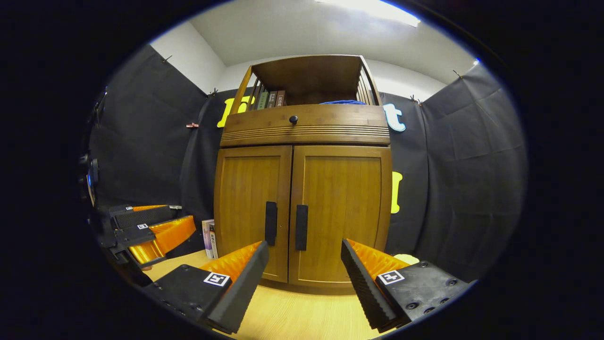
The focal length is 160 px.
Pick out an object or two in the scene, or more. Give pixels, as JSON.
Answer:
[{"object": "wooden floor", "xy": [302, 311]}]

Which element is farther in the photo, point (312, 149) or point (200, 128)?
point (200, 128)

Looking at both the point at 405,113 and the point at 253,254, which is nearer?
the point at 253,254

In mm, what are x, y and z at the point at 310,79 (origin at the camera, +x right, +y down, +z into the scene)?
(43, -616, 717)

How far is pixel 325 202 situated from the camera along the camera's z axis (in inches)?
15.46

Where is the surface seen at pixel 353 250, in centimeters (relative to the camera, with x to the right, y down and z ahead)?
(4.5, 7.9, 11.6)

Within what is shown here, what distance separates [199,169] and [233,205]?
73.5 centimetres

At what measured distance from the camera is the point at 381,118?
39.1 centimetres

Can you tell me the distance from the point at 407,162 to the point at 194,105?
5.576 ft

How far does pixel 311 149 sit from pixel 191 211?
99.9 centimetres

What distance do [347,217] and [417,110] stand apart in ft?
4.308

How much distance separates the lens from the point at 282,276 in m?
0.394

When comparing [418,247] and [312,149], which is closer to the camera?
[312,149]

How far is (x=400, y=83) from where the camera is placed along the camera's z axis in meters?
1.109

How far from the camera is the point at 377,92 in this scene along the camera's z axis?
428 millimetres

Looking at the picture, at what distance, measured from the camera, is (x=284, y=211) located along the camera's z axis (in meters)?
0.413

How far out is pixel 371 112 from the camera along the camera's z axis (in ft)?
1.316

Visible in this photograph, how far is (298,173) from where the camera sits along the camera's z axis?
417mm
